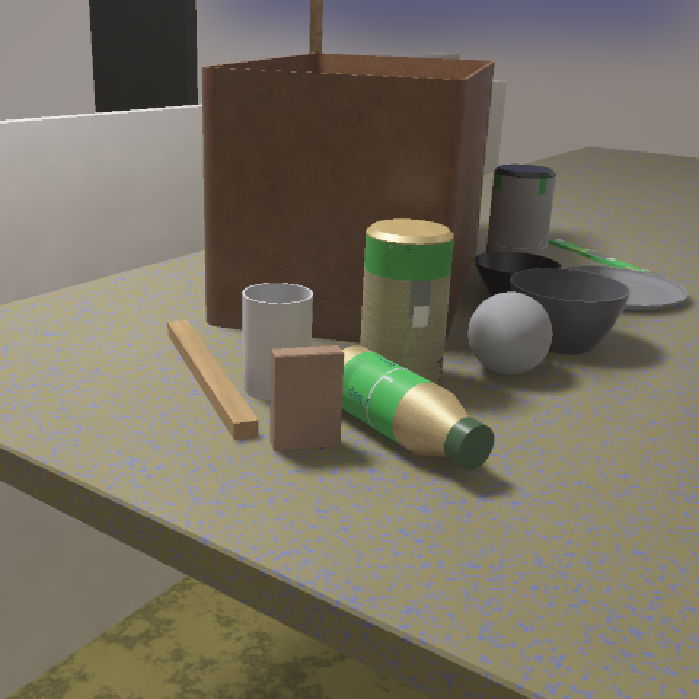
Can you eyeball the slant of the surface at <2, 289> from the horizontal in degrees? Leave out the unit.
90

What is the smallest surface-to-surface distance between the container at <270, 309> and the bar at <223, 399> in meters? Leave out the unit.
0.012

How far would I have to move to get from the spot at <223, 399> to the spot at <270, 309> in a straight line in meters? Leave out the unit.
0.072

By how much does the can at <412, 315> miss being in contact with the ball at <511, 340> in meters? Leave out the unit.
0.024

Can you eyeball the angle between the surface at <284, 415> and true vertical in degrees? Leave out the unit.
0

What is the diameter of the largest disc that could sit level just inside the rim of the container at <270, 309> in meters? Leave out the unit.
0.049

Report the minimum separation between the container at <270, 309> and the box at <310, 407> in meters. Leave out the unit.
0.063

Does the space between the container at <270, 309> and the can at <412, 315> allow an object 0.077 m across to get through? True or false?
False.

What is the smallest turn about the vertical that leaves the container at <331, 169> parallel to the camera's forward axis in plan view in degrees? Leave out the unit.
11

